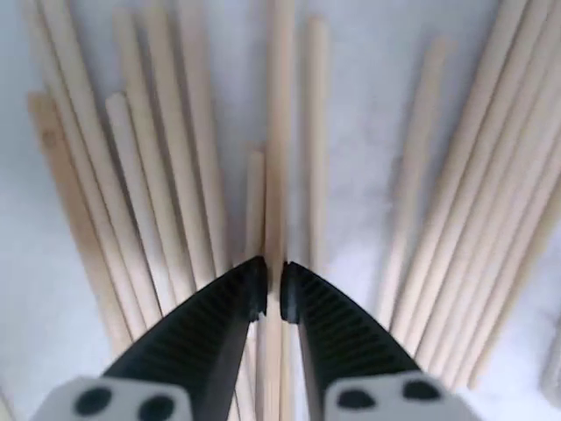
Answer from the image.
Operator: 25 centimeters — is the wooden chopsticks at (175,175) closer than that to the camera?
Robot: Yes.
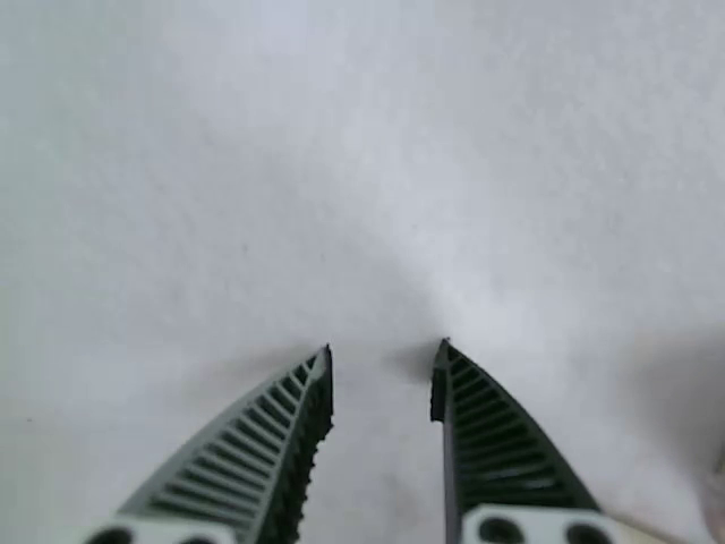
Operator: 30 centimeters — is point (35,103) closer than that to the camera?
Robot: Yes.
